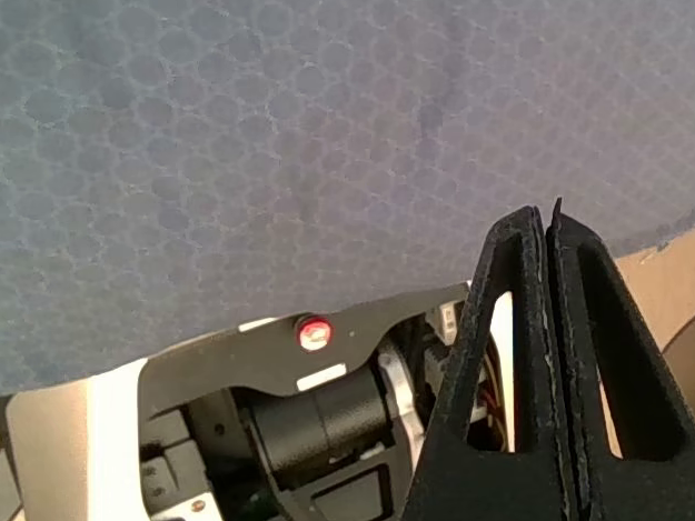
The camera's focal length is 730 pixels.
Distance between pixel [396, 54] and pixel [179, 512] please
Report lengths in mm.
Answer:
595 millimeters
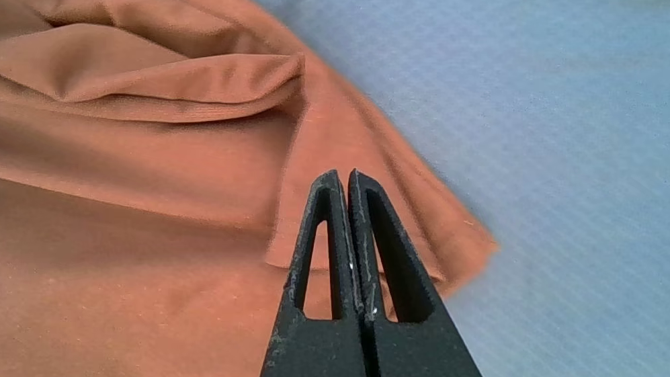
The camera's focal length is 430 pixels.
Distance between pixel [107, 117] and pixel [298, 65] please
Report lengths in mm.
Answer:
108 millimeters
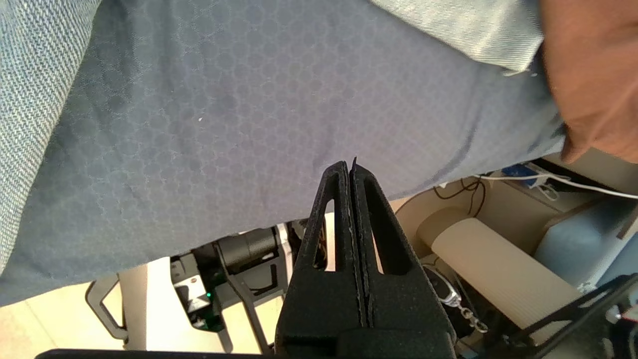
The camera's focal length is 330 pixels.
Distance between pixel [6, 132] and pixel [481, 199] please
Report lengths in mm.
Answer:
1652 millimeters
